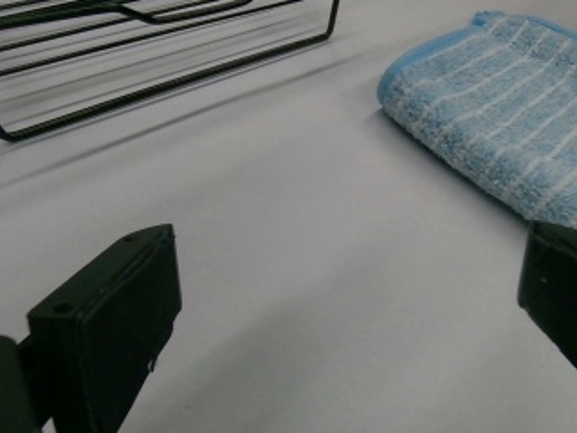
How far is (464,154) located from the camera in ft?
0.61

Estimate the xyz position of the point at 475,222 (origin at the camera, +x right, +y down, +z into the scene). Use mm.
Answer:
(87, 3, 178)

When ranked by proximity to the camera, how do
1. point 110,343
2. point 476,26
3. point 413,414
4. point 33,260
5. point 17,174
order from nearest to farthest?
point 110,343
point 413,414
point 33,260
point 17,174
point 476,26

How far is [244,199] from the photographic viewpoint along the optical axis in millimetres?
179

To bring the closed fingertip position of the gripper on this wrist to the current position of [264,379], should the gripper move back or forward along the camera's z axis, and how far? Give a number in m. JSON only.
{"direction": "forward", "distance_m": 0.021}

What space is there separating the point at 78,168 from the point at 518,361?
0.20m

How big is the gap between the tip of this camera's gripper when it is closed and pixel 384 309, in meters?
0.05

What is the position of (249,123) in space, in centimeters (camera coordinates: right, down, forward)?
(-2.0, -4.9, 21.0)

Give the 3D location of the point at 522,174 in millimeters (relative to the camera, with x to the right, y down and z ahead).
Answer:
(108, -20, 174)

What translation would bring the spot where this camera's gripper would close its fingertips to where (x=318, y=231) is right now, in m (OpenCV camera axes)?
(-0.002, -0.001, 0.058)

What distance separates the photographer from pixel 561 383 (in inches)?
5.37

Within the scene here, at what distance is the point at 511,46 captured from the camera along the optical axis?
0.769ft

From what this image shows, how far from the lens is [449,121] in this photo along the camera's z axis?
189 mm

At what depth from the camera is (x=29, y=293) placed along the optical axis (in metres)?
0.15

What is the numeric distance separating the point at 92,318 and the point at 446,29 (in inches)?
12.20

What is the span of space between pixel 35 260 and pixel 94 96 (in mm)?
101

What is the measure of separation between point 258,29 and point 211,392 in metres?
0.23

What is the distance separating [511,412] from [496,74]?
17.7 cm

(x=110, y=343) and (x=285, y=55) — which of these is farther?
(x=285, y=55)

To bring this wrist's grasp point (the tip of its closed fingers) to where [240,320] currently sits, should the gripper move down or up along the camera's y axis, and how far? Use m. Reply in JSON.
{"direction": "down", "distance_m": 0.031}

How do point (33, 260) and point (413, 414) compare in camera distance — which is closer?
point (413, 414)

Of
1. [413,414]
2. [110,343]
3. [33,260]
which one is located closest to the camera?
[110,343]

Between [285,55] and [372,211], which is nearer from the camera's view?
[372,211]

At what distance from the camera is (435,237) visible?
0.17 m

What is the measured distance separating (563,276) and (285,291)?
9.7cm

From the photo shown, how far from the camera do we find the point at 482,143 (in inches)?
7.22

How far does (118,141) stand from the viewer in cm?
19.7
